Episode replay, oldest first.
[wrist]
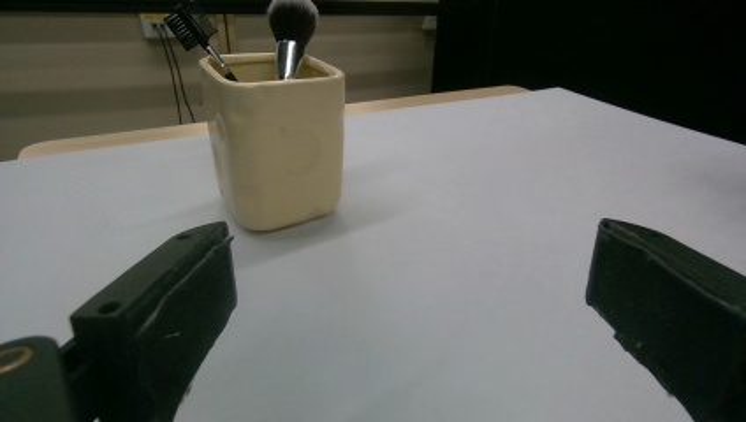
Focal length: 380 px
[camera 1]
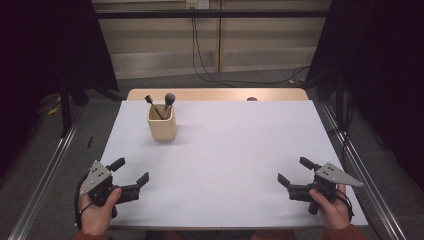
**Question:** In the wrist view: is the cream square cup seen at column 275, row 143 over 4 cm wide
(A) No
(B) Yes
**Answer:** (B)

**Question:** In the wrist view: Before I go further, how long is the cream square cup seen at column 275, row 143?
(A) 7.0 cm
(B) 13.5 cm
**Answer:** (B)

